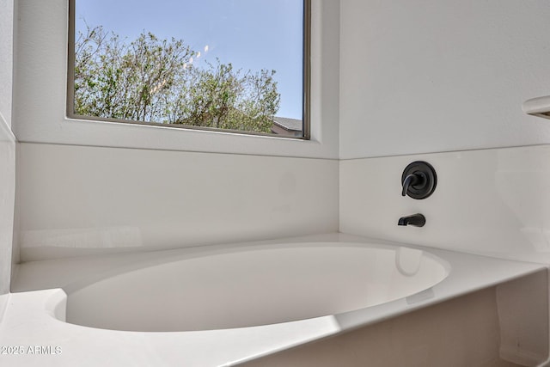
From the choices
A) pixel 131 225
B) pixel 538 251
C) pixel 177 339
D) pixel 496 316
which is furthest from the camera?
pixel 131 225

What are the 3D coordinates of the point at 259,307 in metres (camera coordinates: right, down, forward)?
(-0.06, 0.43, 1.18)

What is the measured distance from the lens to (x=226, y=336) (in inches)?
18.5

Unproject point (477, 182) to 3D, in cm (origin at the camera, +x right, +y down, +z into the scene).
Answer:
(65, 0, 109)

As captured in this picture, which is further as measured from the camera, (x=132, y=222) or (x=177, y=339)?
(x=132, y=222)

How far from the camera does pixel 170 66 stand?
129 centimetres

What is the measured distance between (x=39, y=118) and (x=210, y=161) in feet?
1.76

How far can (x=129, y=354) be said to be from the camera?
1.35 ft

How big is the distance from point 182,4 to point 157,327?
3.79 feet

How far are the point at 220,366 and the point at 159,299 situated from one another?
0.65m

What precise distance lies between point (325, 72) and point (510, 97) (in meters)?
0.77

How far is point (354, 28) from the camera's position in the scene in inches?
61.0

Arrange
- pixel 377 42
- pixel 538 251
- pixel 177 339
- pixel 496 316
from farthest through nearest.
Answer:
pixel 377 42
pixel 538 251
pixel 496 316
pixel 177 339

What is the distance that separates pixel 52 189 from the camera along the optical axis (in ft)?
3.29

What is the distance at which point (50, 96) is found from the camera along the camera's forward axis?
1008mm

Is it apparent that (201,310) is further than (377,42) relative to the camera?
No

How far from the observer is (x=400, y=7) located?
1.35 meters

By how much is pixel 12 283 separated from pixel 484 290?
39.9 inches

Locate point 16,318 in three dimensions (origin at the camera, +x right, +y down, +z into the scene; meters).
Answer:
(-0.41, 0.22, 0.55)

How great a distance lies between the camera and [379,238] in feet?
4.67

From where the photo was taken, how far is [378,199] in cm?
143

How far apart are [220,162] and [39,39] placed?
2.15ft

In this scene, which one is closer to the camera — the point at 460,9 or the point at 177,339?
the point at 177,339
